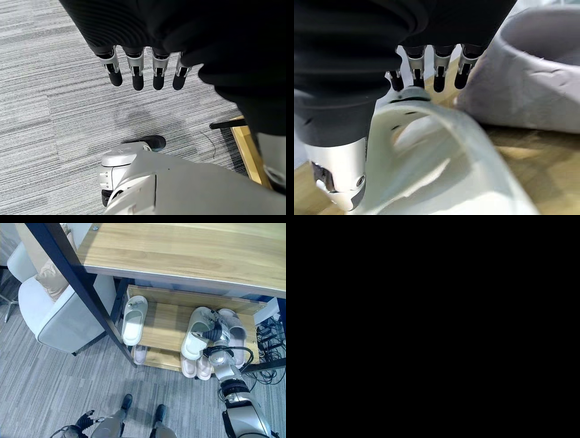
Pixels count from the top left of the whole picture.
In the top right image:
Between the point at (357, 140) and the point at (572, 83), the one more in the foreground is the point at (357, 140).
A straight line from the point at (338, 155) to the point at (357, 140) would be 0.4 inches long.
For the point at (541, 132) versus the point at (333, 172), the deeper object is the point at (541, 132).
